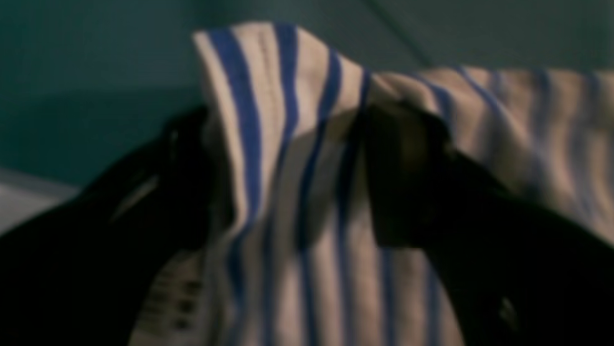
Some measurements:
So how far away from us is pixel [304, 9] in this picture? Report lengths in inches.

5 inches

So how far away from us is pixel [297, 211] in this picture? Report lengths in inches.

4 inches

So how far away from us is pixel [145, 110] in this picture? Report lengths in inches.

5 inches

